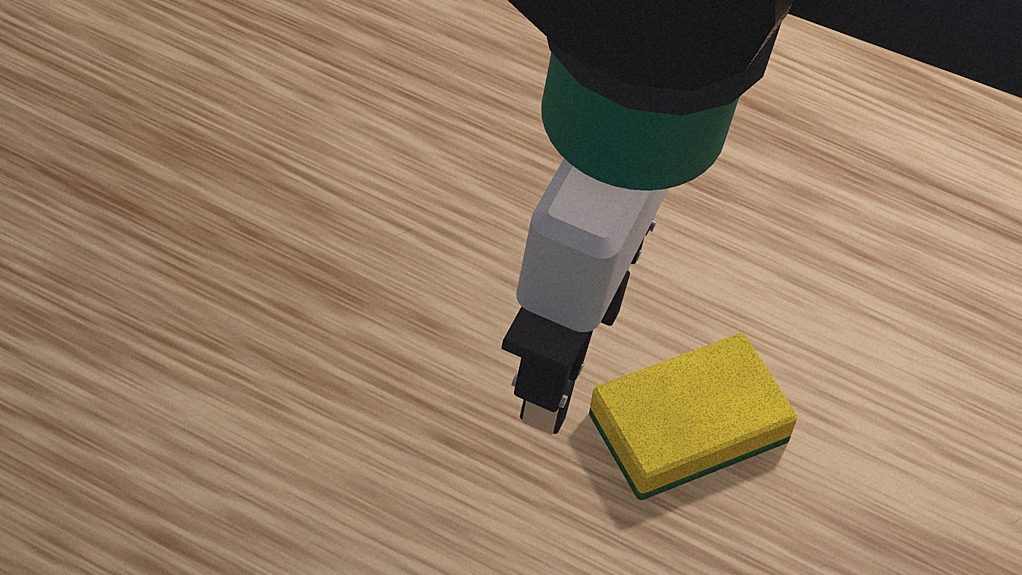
1. Which is farther away in this picture, the point at (718, 406) or the point at (761, 94)?
The point at (761, 94)
2. What distance separates the sponge at (691, 415) from the camera? (in mm)
About 933mm
3. Which one's further back, the point at (538, 384) or the point at (691, 462)?
The point at (691, 462)
4. What's the range from the camera to the point at (727, 466)? (in mm)
About 945mm
5. Range to the point at (558, 212)? (in mm)
About 545mm
6. Distance from the point at (776, 437) to the sponge at (691, 415)? (in mm)
About 48mm
